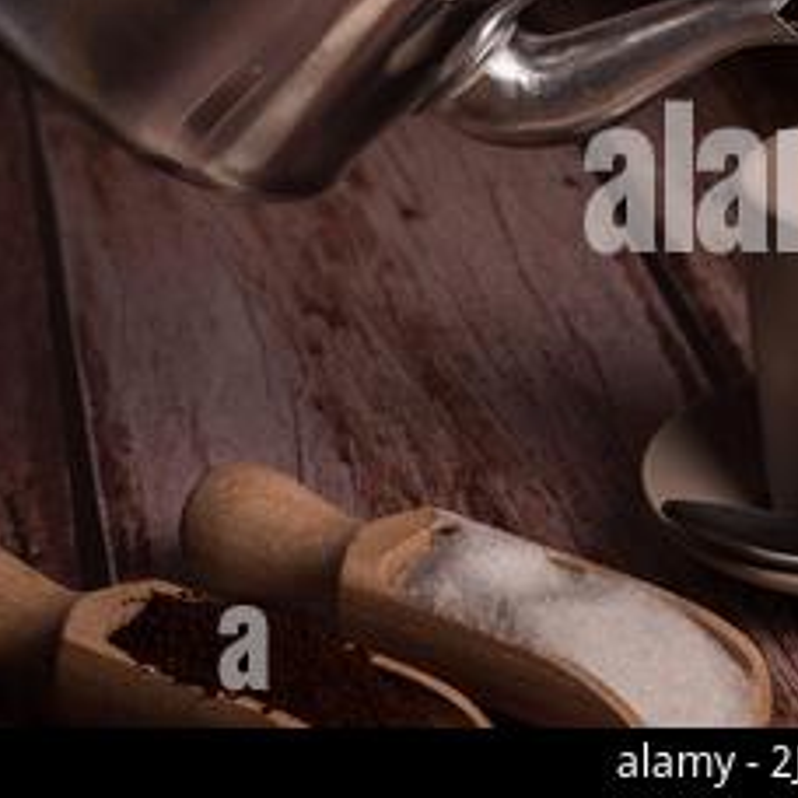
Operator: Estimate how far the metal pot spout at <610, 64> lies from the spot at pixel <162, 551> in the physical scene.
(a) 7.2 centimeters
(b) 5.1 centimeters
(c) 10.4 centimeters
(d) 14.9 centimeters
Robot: d
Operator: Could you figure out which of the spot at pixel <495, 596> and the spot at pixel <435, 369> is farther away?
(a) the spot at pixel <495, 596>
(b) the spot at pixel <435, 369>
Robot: b
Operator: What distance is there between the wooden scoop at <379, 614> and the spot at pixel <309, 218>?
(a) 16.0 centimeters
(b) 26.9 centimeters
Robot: b
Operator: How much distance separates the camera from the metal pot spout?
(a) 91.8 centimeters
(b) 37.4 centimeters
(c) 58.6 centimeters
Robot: a
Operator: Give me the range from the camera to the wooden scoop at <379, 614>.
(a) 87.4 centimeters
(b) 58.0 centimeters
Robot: a
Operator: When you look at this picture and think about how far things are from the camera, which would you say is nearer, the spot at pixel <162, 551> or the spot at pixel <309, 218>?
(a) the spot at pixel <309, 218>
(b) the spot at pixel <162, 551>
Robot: b
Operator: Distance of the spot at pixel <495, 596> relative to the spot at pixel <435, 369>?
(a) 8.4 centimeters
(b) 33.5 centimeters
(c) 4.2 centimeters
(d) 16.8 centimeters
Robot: d
